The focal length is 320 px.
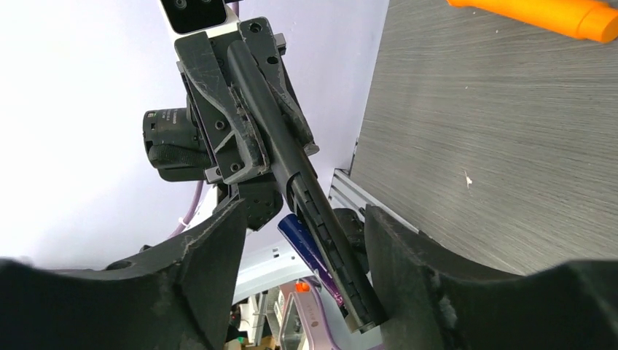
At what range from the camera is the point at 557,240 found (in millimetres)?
303

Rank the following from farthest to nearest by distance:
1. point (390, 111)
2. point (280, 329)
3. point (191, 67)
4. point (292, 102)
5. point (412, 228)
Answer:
point (280, 329), point (390, 111), point (412, 228), point (191, 67), point (292, 102)

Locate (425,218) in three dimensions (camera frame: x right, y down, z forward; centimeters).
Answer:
(17.4, 6.4, 47.6)

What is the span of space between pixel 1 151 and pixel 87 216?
0.180m

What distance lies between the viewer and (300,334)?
2.860 feet

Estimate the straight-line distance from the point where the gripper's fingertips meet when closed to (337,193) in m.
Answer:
0.626

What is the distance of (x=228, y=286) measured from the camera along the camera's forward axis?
11.5 centimetres

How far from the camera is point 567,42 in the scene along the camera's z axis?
1.016 feet

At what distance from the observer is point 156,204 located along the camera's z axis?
2.219ft

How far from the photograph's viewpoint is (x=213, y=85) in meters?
0.182

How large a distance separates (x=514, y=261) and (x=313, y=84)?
514 mm

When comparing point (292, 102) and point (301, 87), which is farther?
point (301, 87)

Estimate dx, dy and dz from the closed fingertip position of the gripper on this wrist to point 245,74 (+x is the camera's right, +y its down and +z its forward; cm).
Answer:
(-2.9, -6.7, 0.6)

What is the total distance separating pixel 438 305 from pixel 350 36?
714mm

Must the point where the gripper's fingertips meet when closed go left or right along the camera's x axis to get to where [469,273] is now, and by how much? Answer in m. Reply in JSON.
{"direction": "right", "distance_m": 0.038}

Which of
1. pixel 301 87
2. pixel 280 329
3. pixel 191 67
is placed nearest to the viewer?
pixel 191 67

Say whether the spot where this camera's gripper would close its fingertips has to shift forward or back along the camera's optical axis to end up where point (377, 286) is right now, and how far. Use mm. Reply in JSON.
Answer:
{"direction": "back", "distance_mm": 36}

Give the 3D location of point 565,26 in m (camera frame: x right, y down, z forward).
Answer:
(0.236, -0.139, 0.290)

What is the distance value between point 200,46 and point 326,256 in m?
0.160

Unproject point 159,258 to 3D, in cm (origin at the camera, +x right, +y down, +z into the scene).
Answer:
(-3.9, 2.1, 8.0)

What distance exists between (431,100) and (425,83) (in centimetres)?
3.4

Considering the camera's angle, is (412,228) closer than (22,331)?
No

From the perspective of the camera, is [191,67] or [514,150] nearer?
[191,67]

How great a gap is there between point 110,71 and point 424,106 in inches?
22.06

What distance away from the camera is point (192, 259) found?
0.081 metres

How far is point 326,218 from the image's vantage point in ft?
0.380

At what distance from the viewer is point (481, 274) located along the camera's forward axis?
6.8 centimetres
